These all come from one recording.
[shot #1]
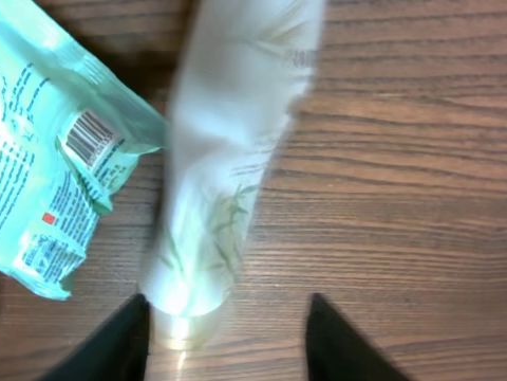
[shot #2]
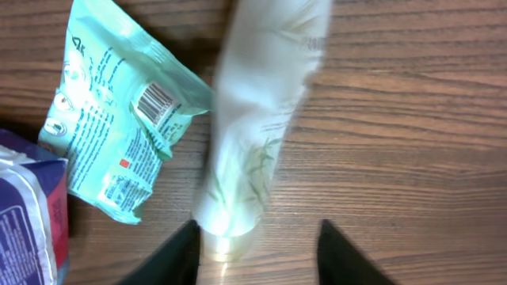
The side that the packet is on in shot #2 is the left.
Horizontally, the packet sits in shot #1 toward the left.
